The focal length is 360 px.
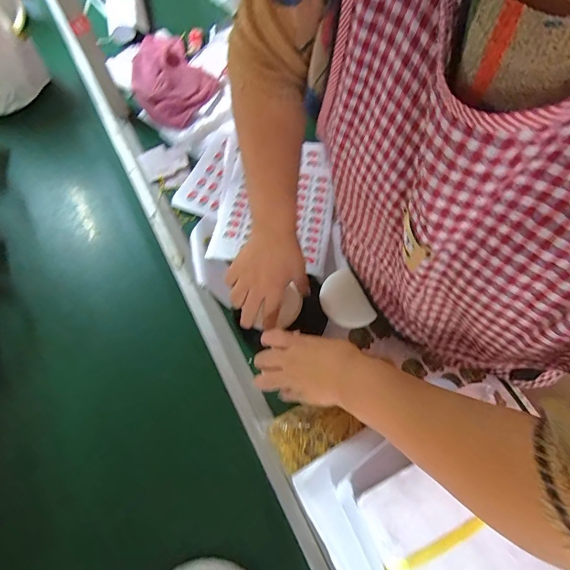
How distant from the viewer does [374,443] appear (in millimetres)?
385

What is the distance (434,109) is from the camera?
203mm

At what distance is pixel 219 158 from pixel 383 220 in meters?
0.44

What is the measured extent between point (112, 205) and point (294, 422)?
1.558 ft

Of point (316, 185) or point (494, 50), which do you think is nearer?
point (494, 50)

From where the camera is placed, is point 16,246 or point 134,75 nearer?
point 16,246

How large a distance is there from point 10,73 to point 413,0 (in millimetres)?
749

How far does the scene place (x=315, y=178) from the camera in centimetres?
65.2

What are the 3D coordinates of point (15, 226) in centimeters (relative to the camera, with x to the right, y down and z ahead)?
(-45.2, -9.7, 60.4)

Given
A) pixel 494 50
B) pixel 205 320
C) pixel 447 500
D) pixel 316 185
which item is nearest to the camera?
pixel 494 50

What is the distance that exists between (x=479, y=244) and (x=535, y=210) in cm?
4.3

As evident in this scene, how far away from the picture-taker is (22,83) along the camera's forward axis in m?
0.68

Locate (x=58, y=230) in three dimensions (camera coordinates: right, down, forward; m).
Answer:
(-0.384, -0.093, 0.609)

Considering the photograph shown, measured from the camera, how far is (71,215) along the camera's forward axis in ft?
2.04

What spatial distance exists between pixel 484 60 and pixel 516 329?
182 millimetres

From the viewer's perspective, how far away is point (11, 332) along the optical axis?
1.792ft

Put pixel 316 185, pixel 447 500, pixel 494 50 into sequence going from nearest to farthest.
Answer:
pixel 494 50 → pixel 447 500 → pixel 316 185

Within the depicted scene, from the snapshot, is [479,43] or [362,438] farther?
[362,438]

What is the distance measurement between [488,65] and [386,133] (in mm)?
100

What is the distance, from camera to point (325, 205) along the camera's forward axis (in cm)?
63.3

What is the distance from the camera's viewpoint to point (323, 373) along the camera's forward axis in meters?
0.38

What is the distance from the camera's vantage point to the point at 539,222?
207mm

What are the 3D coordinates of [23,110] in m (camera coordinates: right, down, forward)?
(-0.511, -0.340, 0.702)
